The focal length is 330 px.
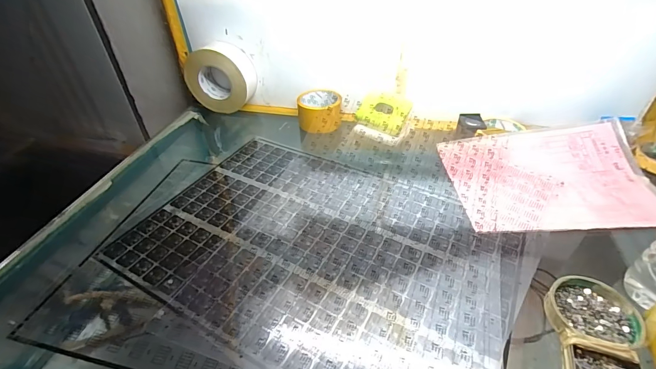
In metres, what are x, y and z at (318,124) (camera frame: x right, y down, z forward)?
(-0.019, -0.115, 0.640)

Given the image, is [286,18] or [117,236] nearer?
[117,236]

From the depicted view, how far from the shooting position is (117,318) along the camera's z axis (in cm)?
56.1

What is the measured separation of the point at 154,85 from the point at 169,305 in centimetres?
75.1

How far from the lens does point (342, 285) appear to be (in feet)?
1.33

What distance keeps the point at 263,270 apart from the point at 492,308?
270 mm

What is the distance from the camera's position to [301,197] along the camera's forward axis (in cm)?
53.3

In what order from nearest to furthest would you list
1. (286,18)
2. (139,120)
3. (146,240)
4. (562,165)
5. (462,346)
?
1. (462,346)
2. (146,240)
3. (562,165)
4. (286,18)
5. (139,120)

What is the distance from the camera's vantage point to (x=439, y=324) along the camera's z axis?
345 mm

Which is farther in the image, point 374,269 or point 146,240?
point 146,240

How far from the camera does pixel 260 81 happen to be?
757 millimetres

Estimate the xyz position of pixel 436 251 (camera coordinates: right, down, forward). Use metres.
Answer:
(0.146, 0.089, 0.443)

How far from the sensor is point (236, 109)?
75.8 centimetres

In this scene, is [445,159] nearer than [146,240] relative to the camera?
No

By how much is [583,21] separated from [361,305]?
25.17 inches

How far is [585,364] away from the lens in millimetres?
324

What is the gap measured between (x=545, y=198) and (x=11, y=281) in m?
0.78

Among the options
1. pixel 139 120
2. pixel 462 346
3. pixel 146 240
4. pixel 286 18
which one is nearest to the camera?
pixel 462 346

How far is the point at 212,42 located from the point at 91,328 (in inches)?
23.18

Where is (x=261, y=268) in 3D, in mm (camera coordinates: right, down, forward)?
(-86, 108, 429)

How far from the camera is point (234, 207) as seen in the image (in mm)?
519

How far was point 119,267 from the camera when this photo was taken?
0.44 metres

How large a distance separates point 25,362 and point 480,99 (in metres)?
0.90
